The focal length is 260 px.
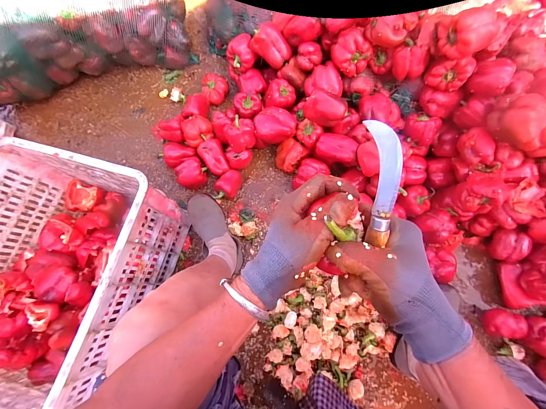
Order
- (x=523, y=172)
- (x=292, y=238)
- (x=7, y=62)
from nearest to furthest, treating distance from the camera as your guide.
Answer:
(x=292, y=238) < (x=523, y=172) < (x=7, y=62)

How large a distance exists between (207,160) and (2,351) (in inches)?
24.13

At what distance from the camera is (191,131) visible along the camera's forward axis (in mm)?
781

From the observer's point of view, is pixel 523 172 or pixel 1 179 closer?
pixel 1 179

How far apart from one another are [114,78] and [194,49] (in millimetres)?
306

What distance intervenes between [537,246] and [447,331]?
2.353 ft

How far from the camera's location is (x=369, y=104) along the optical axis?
2.273 ft

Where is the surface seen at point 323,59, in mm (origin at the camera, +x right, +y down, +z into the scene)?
(142, -407, 740)

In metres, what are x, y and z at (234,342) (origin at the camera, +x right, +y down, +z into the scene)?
(-0.037, 0.133, 0.254)

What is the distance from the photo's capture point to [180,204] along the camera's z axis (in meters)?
0.82

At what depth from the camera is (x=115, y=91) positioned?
0.94 meters

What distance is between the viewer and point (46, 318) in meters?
0.56

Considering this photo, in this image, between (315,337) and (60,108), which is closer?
(315,337)

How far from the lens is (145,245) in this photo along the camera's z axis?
582 millimetres

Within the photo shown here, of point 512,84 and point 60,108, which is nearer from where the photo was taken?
point 512,84

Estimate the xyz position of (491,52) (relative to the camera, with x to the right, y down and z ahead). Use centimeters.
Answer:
(49.8, -34.7, 60.2)

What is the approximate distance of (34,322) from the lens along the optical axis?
0.56 m

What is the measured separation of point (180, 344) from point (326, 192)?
201mm

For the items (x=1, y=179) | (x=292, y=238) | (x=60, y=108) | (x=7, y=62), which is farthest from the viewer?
(x=60, y=108)

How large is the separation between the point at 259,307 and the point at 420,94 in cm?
69.7

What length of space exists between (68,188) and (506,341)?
1239mm

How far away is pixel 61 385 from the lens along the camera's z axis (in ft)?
1.38

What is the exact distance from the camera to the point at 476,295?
0.72 m
